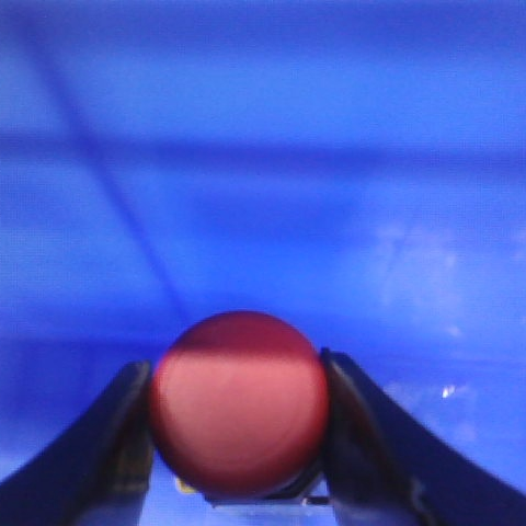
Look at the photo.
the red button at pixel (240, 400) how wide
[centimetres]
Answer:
3.4 centimetres
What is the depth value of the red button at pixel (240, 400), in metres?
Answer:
0.096 metres
